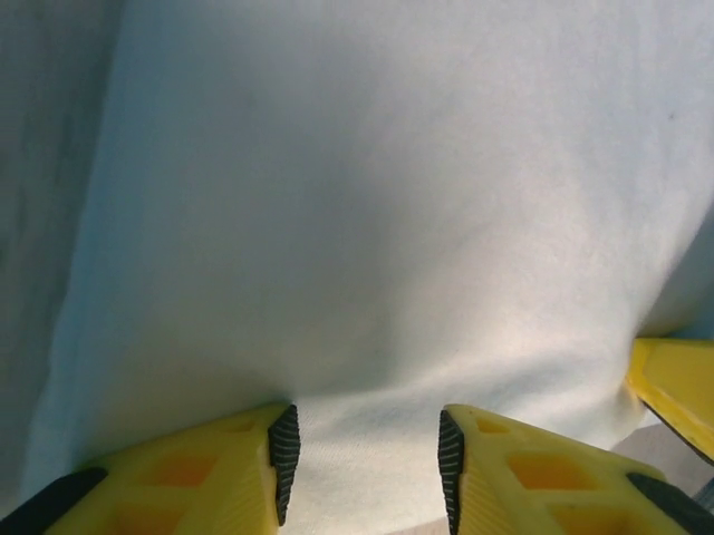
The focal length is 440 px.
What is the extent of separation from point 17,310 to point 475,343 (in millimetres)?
107

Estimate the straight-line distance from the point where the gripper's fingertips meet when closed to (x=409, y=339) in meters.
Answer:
0.028

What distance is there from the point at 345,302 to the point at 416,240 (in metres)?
0.023

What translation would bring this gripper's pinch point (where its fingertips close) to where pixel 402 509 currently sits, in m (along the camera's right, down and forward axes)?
(0.013, 0.043, 0.044)

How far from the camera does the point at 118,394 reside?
0.077 meters

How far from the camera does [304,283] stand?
0.307 ft

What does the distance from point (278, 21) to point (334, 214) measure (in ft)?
0.122

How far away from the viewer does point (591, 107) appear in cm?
11.8

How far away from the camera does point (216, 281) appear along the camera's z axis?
8.3cm

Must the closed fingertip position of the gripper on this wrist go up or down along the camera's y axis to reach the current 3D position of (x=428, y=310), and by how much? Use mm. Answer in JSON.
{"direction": "up", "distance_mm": 23}

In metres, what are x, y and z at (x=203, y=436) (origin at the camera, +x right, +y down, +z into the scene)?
(-0.027, 0.029, 0.075)

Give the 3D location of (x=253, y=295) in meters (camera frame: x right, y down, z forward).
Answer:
(-0.021, 0.006, 0.088)

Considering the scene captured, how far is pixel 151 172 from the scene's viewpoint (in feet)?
0.231

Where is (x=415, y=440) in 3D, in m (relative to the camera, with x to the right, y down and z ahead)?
(0.017, 0.052, 0.129)

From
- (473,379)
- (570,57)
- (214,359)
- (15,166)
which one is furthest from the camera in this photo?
(473,379)

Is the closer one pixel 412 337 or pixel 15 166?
pixel 15 166

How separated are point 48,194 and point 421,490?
130mm

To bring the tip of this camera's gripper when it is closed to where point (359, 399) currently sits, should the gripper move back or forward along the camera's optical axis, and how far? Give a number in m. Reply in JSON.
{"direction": "forward", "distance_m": 0.018}

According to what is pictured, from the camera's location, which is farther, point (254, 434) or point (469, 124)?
point (469, 124)

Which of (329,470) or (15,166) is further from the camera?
(329,470)

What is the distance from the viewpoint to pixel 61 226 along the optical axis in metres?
0.065

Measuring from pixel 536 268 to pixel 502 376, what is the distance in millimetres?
37

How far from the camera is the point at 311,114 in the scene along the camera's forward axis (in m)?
0.083

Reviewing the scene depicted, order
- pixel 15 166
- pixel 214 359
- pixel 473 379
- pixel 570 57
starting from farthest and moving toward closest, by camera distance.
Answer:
pixel 473 379 > pixel 570 57 > pixel 214 359 > pixel 15 166

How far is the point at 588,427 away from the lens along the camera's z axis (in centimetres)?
16.8

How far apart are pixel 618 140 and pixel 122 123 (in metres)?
0.129

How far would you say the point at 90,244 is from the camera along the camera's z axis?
0.068 m
